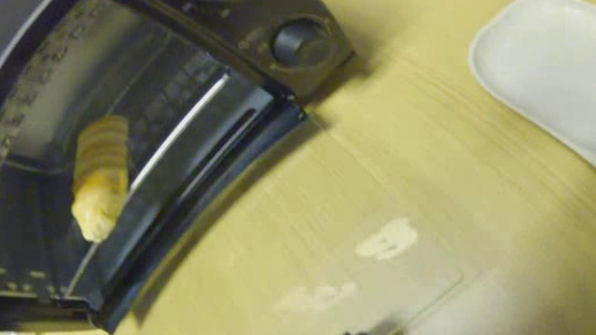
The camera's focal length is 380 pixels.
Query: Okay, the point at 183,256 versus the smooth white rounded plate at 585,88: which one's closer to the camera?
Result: In the depth comparison of the point at 183,256 and the smooth white rounded plate at 585,88, the closer one is the smooth white rounded plate at 585,88.
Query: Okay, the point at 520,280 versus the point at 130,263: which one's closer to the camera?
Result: In the depth comparison of the point at 520,280 and the point at 130,263, the closer one is the point at 520,280.
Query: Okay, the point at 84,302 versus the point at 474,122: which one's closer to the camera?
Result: In the depth comparison of the point at 84,302 and the point at 474,122, the closer one is the point at 474,122.
